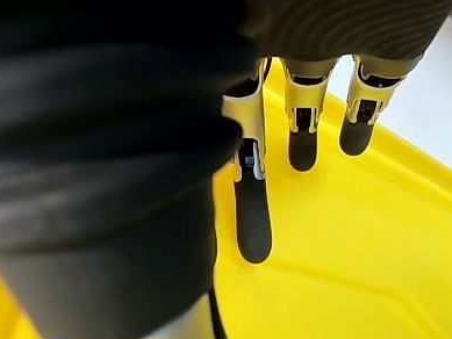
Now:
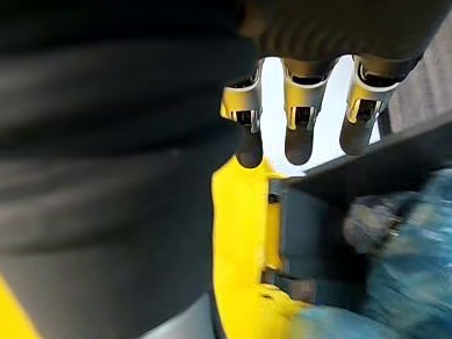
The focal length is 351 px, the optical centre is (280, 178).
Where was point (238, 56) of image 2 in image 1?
on the gripper
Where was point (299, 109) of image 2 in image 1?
on the gripper
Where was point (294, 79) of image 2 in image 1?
on the gripper
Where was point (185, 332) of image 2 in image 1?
on the gripper
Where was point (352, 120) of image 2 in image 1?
on the gripper
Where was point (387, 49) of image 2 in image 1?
on the gripper
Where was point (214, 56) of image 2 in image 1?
on the gripper
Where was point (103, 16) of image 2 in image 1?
on the gripper
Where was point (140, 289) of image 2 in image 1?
on the gripper
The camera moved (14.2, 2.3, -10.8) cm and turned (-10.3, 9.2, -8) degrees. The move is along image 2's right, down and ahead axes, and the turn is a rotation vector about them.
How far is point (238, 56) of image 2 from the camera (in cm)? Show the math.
In image 1: it moves with the camera, so can't triangulate
Estimated depth ≈ 6.0 cm
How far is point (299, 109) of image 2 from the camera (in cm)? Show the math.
In image 1: it moves with the camera, so can't triangulate
Estimated depth ≈ 15.5 cm
